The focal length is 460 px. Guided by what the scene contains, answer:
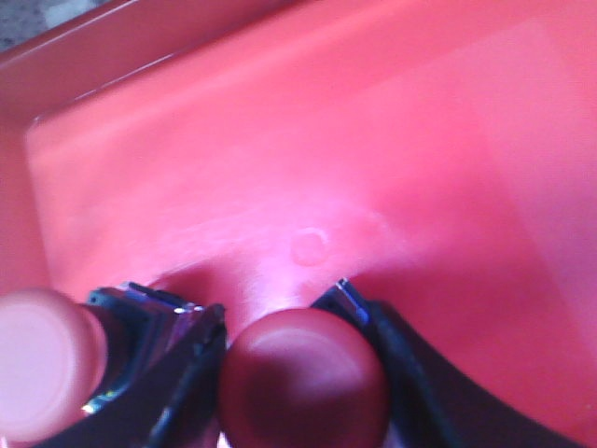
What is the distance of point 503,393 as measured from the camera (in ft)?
0.54

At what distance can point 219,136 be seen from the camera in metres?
0.20

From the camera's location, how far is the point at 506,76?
185mm

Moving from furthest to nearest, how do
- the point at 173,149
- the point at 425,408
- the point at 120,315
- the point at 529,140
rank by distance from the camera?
the point at 173,149 → the point at 529,140 → the point at 120,315 → the point at 425,408

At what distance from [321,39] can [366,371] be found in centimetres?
15.5

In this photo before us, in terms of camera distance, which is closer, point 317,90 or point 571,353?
point 571,353

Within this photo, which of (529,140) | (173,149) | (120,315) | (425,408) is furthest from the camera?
(173,149)

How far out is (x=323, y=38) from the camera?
0.665ft

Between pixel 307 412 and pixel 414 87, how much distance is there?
145mm

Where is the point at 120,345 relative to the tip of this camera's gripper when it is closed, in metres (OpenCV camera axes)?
(-0.057, 0.009, 0.025)

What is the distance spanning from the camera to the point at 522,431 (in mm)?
63

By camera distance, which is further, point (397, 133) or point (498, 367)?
point (397, 133)

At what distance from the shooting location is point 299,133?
0.648 feet

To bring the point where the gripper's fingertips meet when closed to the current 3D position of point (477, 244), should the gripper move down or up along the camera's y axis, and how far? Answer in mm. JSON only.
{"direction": "up", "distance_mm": 20}

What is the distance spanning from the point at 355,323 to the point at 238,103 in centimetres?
12.5

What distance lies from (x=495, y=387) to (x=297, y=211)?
0.324ft

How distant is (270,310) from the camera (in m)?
0.19

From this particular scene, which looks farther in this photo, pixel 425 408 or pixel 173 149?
pixel 173 149

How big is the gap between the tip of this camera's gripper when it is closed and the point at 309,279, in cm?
7.0

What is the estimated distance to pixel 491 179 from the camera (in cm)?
18.0

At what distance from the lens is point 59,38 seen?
7.21 inches

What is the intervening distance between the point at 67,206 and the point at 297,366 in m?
0.16

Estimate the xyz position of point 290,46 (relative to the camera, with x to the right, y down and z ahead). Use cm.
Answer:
(-0.2, -7.4, 20.5)

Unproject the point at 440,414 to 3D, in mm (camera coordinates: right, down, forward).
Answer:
(21, 30, 68)

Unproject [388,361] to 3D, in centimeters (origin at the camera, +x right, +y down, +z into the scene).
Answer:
(1.8, 2.9, 9.1)

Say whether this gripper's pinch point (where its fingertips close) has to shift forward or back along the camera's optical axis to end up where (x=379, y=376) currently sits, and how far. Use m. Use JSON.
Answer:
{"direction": "back", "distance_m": 0.025}

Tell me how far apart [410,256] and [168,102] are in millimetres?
128
